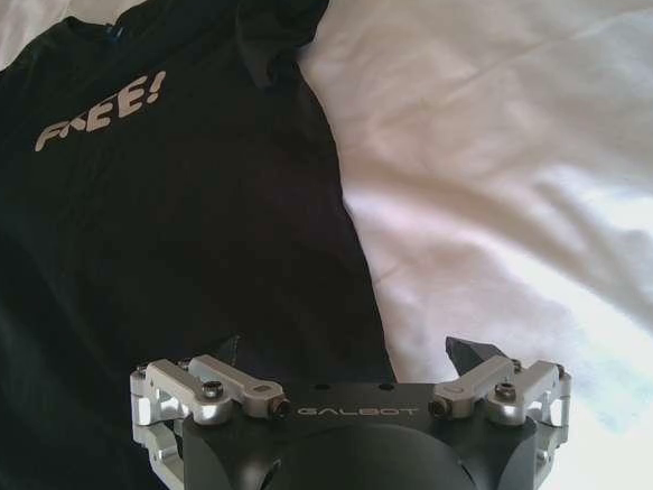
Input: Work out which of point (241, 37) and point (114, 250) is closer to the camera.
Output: point (114, 250)
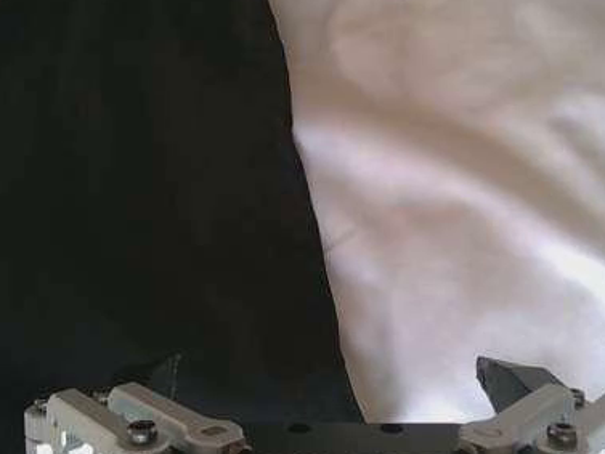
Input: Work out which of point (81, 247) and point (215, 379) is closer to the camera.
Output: point (215, 379)
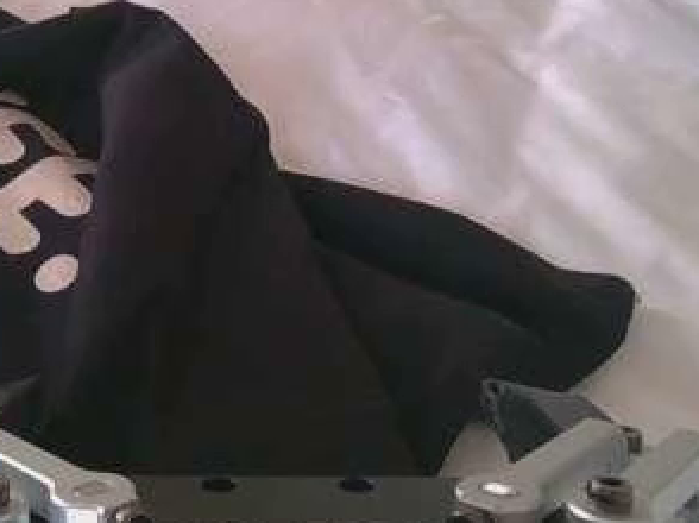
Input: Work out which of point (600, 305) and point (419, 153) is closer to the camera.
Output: point (600, 305)
